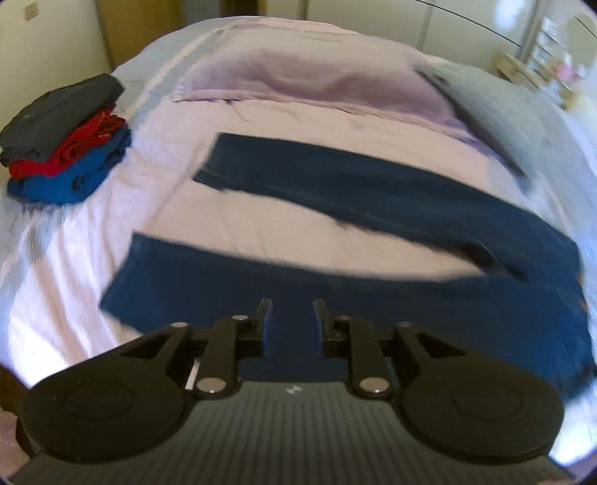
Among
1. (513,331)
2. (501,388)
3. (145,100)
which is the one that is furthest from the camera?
(145,100)

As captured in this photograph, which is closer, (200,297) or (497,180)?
(200,297)

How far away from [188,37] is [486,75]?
2.963 ft

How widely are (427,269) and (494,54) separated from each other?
2138mm

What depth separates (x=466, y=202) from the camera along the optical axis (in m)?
0.431

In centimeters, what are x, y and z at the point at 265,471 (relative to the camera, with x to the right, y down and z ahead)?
(-0.6, 4.0, 3.6)

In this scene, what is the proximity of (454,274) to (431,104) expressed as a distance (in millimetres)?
431

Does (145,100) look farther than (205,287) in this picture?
Yes

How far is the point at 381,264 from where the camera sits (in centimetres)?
36.2

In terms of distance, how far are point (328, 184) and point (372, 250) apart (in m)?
0.130

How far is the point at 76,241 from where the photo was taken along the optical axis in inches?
13.05

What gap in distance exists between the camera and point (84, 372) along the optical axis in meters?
0.052

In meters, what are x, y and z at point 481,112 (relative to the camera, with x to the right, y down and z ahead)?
(0.436, -0.307, 0.491)

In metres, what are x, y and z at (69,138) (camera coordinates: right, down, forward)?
(-0.386, -0.175, 0.326)

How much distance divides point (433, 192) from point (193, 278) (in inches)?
16.11

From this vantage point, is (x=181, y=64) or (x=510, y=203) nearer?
(x=510, y=203)

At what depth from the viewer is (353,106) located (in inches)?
22.10

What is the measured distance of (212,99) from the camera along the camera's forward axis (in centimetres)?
55.9

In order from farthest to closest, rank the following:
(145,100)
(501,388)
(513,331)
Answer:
(145,100) → (513,331) → (501,388)

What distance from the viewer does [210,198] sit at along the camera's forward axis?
40.9 cm

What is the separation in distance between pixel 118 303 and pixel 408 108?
68.6 centimetres

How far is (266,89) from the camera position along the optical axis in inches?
22.09

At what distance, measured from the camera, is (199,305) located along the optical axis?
0.311m
